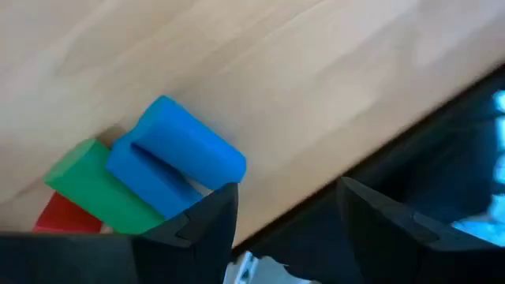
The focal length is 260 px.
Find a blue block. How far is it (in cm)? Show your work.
Location: (169, 133)
Edges: (178, 169), (204, 125)
Apparent span = √((204 - 178)² + (169 - 125)²) = 51 px
Actual span ≈ 2.8 cm
Depth = focal length × actual span / apparent span = 260 × 2.8 / 51 = 14.3 cm
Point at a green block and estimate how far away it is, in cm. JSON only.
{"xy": [77, 177], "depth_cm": 12.9}
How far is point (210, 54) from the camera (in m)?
0.147
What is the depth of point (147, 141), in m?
0.131
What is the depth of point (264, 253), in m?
0.247
